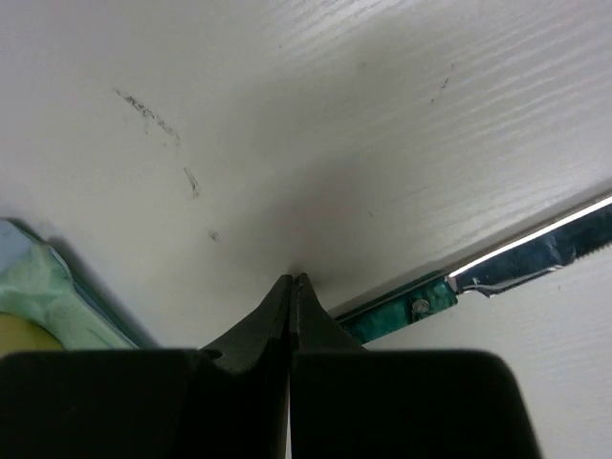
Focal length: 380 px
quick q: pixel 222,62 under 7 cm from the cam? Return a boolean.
false
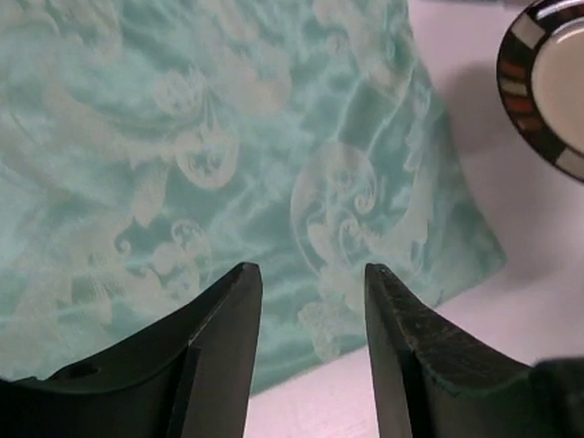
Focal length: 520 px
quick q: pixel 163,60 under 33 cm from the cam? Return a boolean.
false
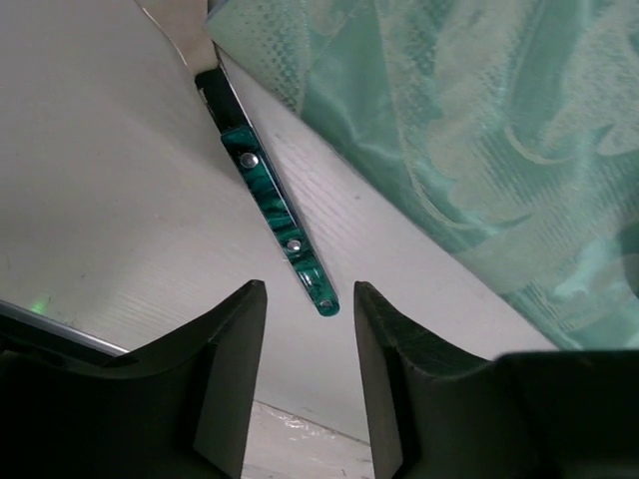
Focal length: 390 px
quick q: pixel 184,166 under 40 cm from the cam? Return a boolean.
true
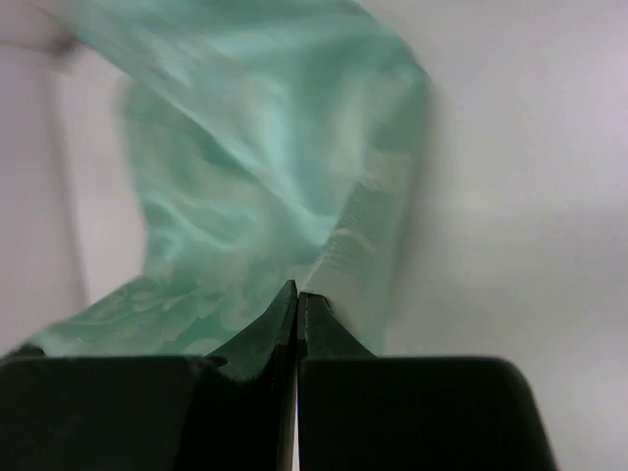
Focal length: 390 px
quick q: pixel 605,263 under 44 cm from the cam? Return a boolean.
true
